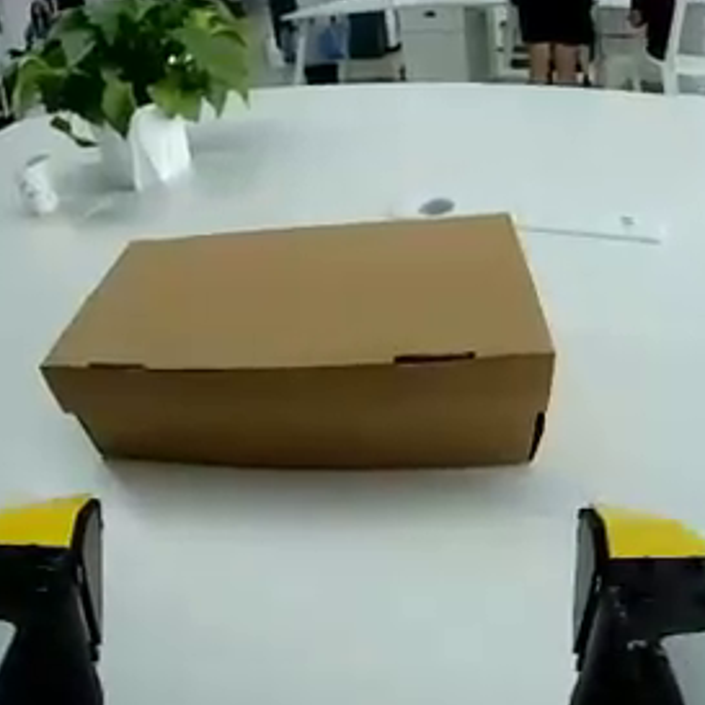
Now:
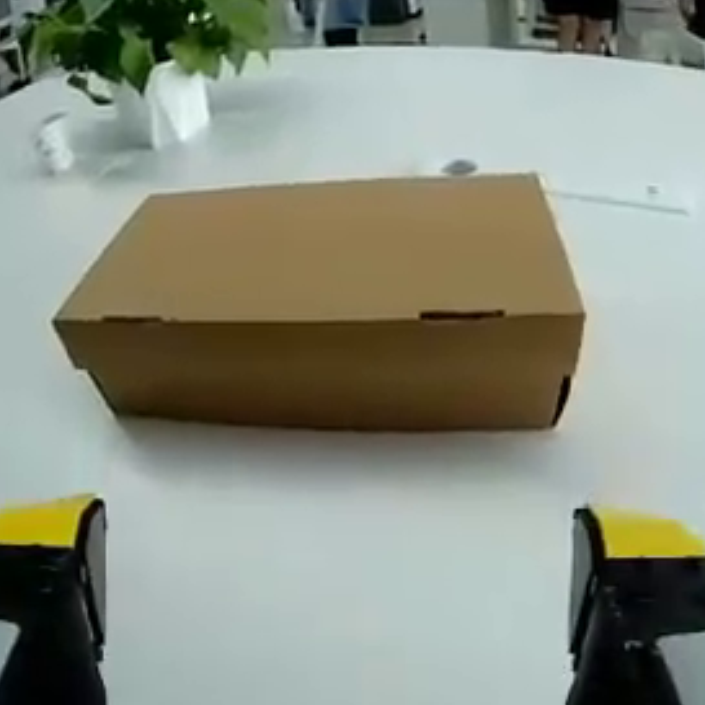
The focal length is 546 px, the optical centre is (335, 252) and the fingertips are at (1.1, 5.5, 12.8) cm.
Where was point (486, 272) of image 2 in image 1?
[459, 313]
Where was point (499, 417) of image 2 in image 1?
[476, 453]
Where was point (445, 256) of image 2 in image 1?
[418, 300]
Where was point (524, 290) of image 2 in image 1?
[495, 331]
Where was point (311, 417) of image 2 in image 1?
[293, 457]
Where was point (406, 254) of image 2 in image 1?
[381, 298]
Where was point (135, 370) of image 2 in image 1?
[121, 415]
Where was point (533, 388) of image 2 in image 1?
[507, 425]
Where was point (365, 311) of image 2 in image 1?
[341, 355]
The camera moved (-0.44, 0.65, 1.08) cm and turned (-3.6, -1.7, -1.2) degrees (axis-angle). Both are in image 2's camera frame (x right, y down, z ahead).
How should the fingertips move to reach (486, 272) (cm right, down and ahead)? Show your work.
Match in image 1: (459, 313)
Lens distortion: too large to triangulate
Depth ≈ 27.5 cm
Right of the camera ≈ 7.8 cm
Down from the camera ≈ 1.0 cm
Offset = (right, down, depth) − fingertips = (7.8, 1.0, 27.5) − (1.1, 5.5, 12.8) = (6.7, -4.5, 14.7) cm
Is that point where the fingertips would close? no
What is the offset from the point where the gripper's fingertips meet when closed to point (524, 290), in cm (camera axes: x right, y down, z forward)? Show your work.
Match in image 1: (495, 331)
Lens distortion: too large to triangulate
Depth ≈ 25.7 cm
Right of the camera ≈ 9.3 cm
Down from the camera ≈ 1.9 cm
Offset = (right, down, depth) − fingertips = (9.3, 1.9, 25.7) − (1.1, 5.5, 12.8) = (8.2, -3.6, 12.9) cm
Is that point where the fingertips would close? no
